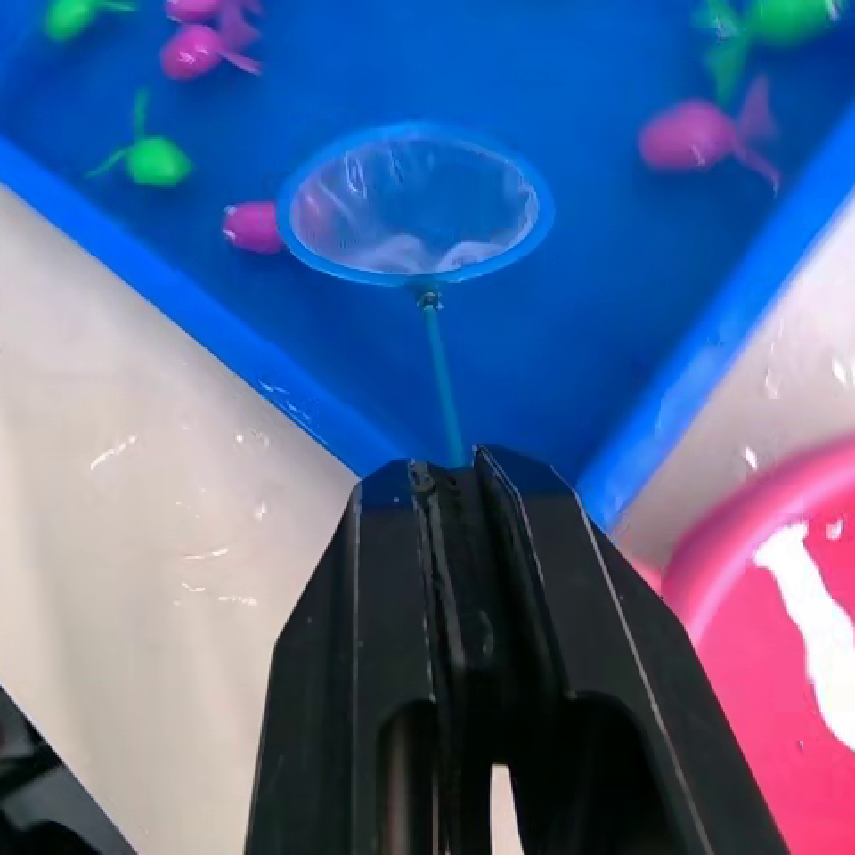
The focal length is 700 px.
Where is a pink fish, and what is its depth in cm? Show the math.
Position in the image: (252, 225)
Endpoints: (252, 202), (252, 252)
Apparent span = 252 - 202 = 50 px
Actual span ≈ 1.6 cm
Depth = focal length * actual span / apparent span = 700 * 1.6 / 50 = 22.4 cm
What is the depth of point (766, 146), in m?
0.19
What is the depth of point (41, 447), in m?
0.26
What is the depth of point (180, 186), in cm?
24.1
